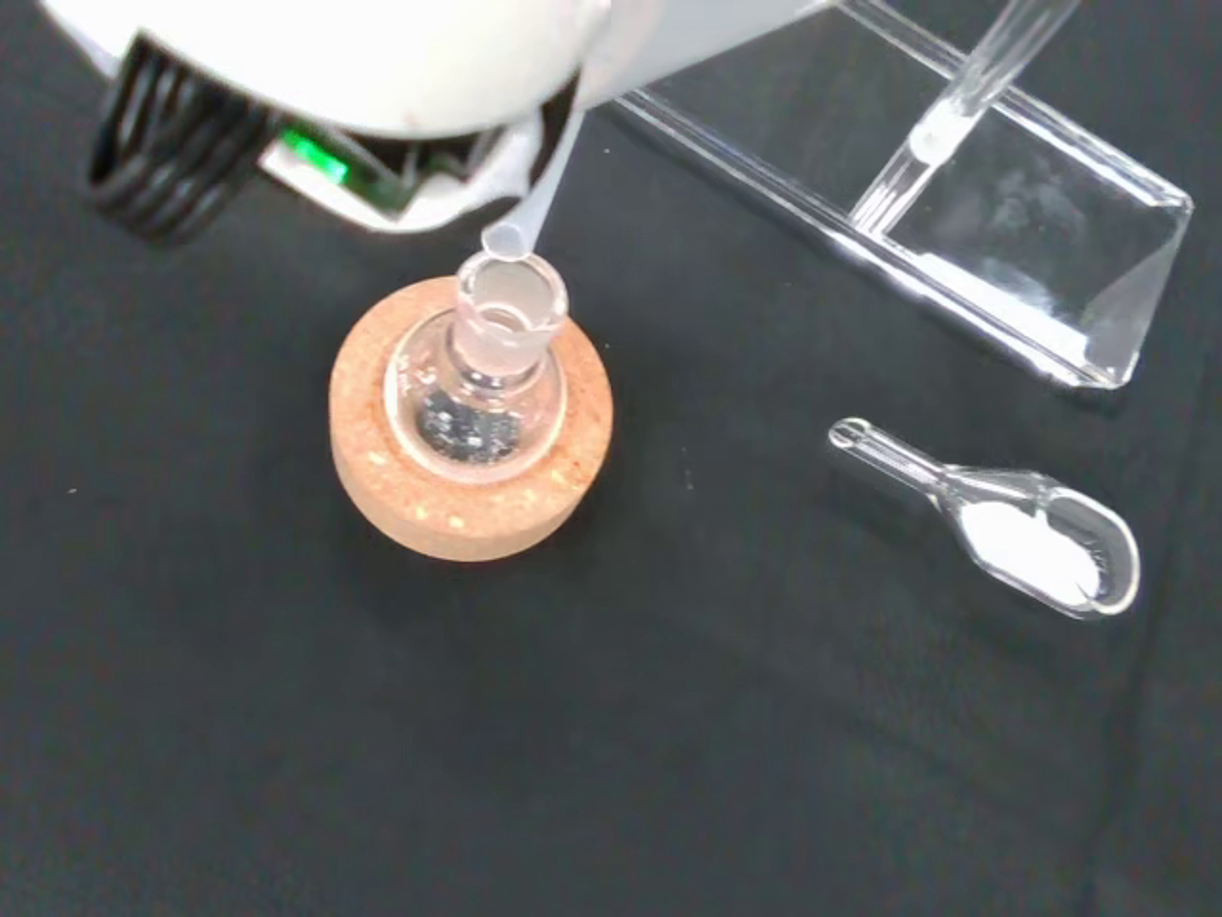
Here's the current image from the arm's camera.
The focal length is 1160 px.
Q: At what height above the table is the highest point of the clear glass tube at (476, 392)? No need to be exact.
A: 91 millimeters.
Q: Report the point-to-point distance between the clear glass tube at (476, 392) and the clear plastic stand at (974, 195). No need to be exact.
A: 223 millimeters.
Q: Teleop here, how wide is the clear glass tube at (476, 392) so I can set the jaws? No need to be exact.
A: 46 millimeters.
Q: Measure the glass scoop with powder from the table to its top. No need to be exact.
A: 22 millimeters.
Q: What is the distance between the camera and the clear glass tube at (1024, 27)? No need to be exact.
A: 355 millimeters.
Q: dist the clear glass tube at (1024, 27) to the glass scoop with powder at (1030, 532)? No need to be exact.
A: 155 millimeters.
